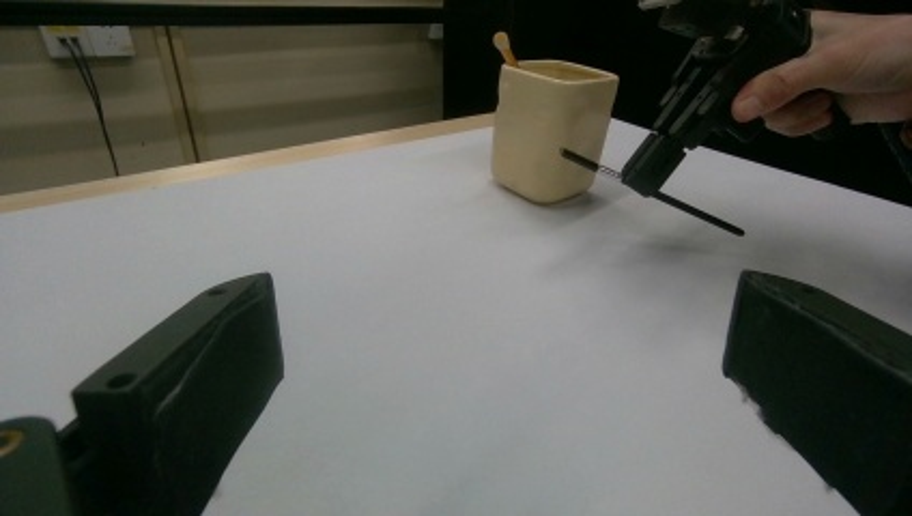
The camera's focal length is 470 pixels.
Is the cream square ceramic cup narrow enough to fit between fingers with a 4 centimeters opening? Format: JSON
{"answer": false}
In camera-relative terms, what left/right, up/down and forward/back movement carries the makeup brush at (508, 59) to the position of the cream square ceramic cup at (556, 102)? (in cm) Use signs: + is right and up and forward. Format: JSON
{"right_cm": 3.4, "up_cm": -4.7, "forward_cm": -2.9}
